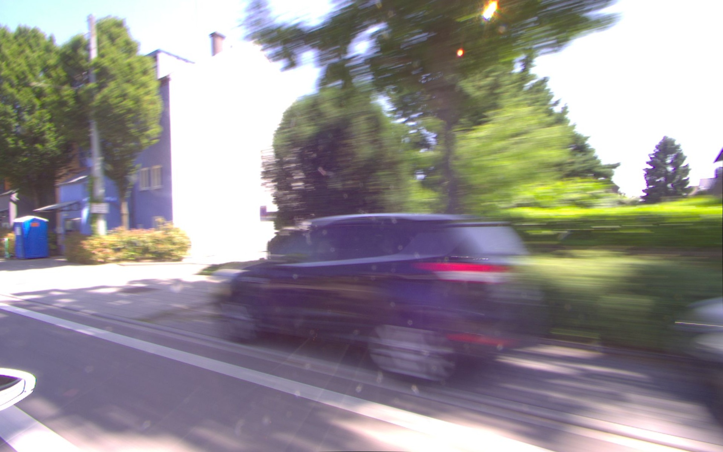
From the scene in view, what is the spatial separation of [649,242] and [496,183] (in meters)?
3.63

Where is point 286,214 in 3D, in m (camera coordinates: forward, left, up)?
(13.30, 2.72, 0.63)

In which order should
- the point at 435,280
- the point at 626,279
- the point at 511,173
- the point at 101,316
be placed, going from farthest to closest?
the point at 511,173 → the point at 101,316 → the point at 626,279 → the point at 435,280

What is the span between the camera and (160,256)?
63.3 ft

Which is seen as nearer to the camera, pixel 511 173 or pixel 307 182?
pixel 511 173

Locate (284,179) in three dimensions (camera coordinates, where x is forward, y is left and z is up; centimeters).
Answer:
(1236, 261, 171)

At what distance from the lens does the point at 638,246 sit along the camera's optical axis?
26.6 ft

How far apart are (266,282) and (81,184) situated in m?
20.9

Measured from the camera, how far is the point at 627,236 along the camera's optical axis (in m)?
8.17

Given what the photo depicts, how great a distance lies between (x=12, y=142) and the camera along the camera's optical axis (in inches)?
808

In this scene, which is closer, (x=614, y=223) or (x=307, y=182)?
(x=614, y=223)

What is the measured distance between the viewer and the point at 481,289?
347cm

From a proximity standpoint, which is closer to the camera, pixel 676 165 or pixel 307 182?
pixel 307 182

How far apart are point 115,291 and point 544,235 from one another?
11.0 metres

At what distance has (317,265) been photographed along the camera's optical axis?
4.47 meters

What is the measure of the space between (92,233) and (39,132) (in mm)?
9192

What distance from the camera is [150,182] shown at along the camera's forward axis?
20999 mm

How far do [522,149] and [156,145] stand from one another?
19.2 metres

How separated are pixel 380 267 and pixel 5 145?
2894cm

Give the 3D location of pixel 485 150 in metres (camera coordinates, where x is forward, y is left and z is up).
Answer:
(11.17, -3.74, 2.39)

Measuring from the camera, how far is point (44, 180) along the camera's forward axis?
2372 cm

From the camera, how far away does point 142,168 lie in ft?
70.7

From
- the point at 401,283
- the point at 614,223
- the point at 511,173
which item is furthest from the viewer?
the point at 511,173
